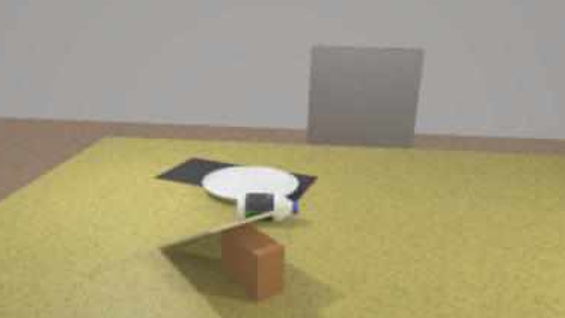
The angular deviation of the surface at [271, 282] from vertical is 0 degrees.
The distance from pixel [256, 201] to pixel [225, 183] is 25.2 cm.
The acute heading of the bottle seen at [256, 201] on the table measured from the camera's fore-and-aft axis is 89 degrees.
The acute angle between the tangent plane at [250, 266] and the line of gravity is 0 degrees.
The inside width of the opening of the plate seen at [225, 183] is 23.8 cm.
